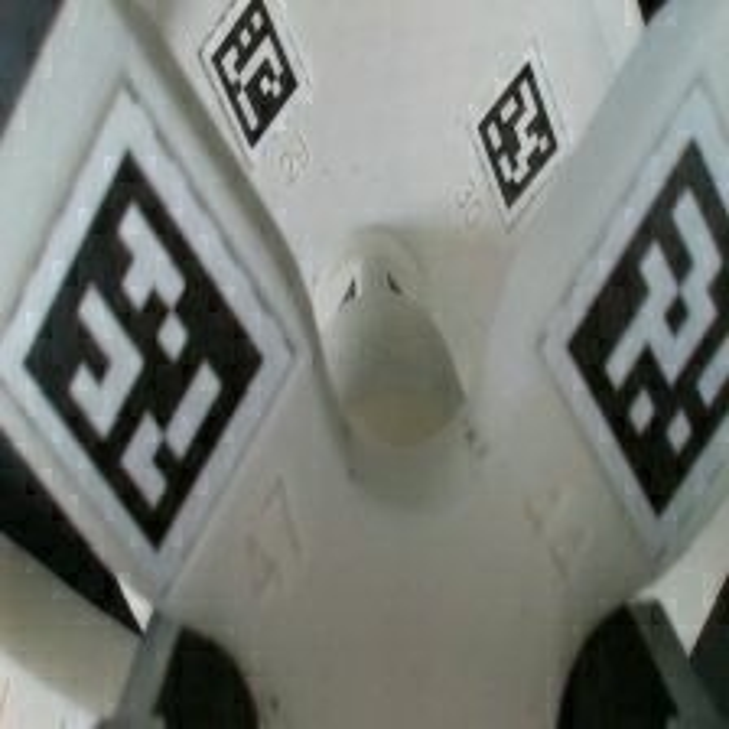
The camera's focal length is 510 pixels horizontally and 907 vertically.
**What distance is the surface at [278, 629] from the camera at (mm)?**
69mm

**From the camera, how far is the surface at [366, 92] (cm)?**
17.2cm

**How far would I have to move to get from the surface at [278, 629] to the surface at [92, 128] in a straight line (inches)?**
1.6in

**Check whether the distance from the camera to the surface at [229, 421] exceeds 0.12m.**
No

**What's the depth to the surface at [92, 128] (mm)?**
52mm

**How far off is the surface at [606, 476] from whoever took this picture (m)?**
0.066m

